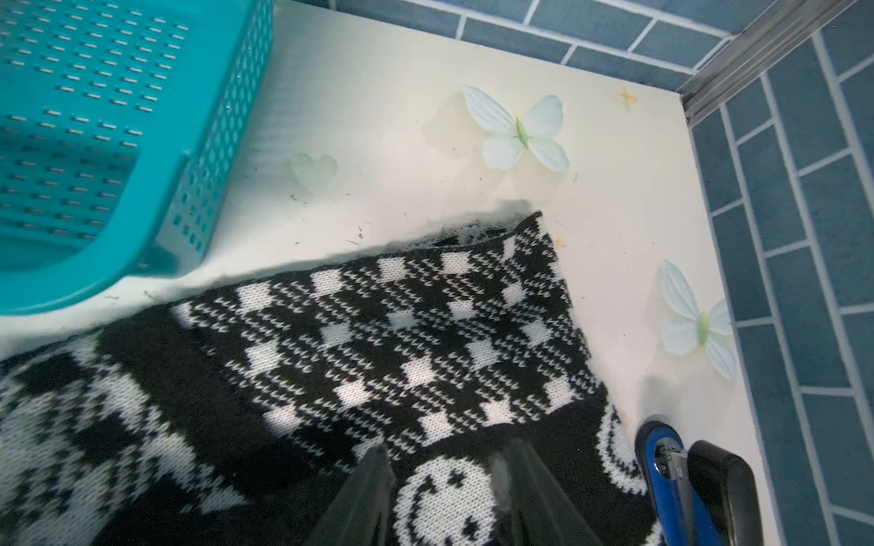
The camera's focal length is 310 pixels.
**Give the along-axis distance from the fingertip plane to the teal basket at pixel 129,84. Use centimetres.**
19.1 cm ahead.

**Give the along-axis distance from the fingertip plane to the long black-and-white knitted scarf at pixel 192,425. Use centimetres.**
5.7 cm ahead.

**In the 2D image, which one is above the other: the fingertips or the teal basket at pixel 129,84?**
In the 2D image, the teal basket at pixel 129,84 is above the fingertips.

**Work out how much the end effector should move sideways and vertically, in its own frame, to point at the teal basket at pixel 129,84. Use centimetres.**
To center the teal basket at pixel 129,84 on the tool axis, the gripper moves 22.4 cm to the left and 10.7 cm up.

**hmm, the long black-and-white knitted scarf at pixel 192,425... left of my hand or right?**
My answer: left.

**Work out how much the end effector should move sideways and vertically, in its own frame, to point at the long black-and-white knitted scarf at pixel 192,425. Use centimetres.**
Move 14.0 cm to the left and 5.8 cm down.

